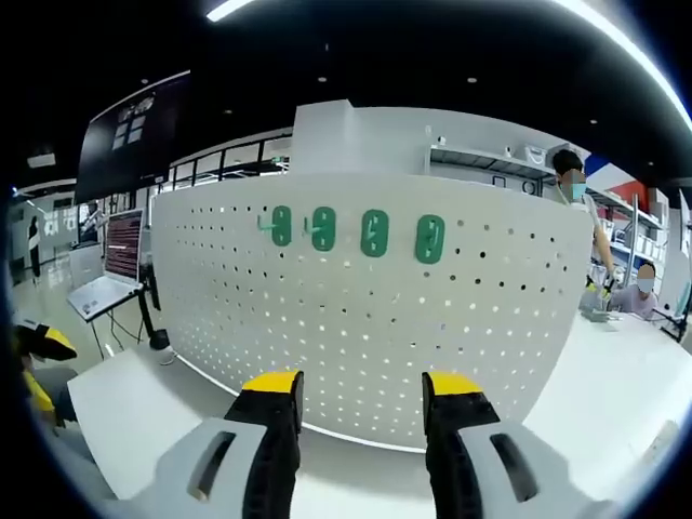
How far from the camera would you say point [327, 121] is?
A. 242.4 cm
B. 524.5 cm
A. 242.4 cm
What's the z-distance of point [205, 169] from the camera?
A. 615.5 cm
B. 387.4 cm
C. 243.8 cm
B. 387.4 cm
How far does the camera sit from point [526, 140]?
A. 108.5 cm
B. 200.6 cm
B. 200.6 cm
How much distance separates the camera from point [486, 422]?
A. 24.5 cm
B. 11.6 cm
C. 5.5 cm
C. 5.5 cm
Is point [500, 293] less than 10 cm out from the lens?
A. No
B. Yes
A. No
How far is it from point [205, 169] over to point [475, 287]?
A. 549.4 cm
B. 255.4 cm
A. 549.4 cm
